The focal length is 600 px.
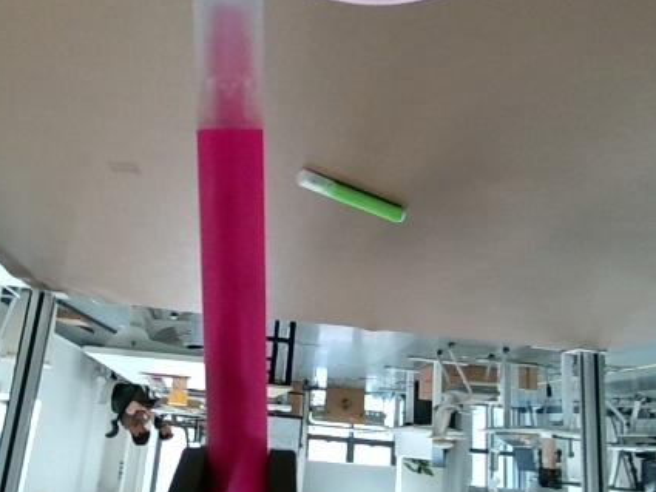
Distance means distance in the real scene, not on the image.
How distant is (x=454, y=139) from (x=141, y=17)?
25.5cm

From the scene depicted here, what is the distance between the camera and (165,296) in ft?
3.665

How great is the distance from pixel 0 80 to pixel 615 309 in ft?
2.953

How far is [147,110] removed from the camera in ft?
1.537

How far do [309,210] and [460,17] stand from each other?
0.327 meters

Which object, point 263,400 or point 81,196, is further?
point 81,196

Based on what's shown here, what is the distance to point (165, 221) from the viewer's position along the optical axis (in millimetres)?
716

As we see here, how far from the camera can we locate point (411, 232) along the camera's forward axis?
0.695m

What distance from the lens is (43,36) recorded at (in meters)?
0.385

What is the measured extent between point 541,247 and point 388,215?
21.3 cm

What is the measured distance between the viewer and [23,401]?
3.528 ft

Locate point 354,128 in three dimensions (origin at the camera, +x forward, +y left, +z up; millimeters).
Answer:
(481, -20, 93)

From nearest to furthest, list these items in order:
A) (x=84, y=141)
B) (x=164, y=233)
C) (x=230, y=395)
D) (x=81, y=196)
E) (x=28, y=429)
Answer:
(x=230, y=395)
(x=84, y=141)
(x=81, y=196)
(x=164, y=233)
(x=28, y=429)

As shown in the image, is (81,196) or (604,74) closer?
(604,74)

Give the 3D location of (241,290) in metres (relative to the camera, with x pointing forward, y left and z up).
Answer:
(0.134, 0.020, -0.010)

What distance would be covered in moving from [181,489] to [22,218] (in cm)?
71.3

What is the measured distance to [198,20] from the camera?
12.6 cm

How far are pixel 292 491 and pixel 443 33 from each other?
0.308 metres

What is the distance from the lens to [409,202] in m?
0.613

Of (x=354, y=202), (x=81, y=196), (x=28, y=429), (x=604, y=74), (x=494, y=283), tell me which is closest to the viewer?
(x=604, y=74)

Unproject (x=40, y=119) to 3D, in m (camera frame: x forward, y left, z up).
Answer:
(0.491, 0.243, 0.107)

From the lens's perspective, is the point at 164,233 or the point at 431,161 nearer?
the point at 431,161

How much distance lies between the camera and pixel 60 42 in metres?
0.392
